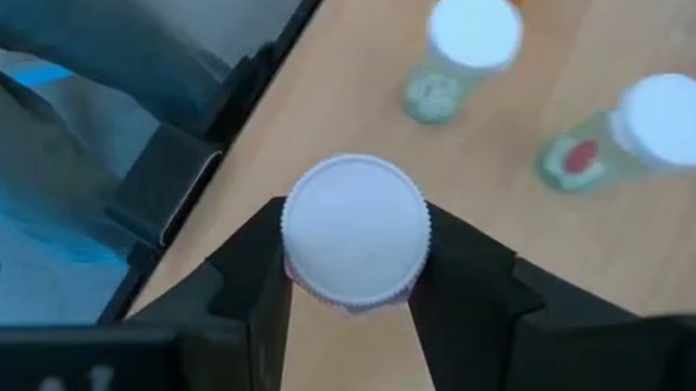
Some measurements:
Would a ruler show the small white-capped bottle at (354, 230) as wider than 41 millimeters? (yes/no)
no
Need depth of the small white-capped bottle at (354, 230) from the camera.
8.3 centimeters.
